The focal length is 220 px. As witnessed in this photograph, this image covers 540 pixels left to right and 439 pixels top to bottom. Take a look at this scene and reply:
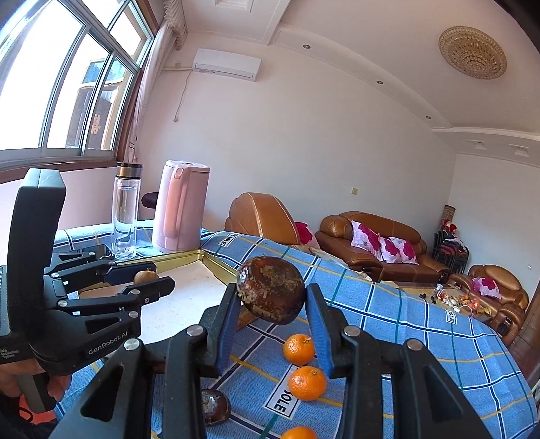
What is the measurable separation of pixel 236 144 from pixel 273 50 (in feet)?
4.679

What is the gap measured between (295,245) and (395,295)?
37.78 inches

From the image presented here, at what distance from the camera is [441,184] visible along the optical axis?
3233mm

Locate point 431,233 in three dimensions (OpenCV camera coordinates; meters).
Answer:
(3.213, 0.215, 3.410)

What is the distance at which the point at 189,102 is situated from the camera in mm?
2190

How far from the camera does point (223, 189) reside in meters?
2.542

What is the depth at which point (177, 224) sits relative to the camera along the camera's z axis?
1.508ft

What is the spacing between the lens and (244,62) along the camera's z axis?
80.71 inches

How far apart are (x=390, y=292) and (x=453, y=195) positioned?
460.4 cm

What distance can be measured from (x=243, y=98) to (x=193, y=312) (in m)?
2.584

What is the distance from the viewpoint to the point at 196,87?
2154mm

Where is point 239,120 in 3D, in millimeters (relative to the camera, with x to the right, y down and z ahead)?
(-360, -1186, 2379)

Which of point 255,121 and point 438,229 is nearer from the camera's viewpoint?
point 255,121

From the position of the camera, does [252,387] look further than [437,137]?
No

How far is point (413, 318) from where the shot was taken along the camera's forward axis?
0.354 m

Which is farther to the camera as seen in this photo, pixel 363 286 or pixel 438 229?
pixel 438 229

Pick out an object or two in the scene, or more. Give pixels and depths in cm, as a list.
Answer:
- dark wrinkled fruit [270, 290]: 10.3 cm

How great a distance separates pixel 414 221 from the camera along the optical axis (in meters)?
3.217
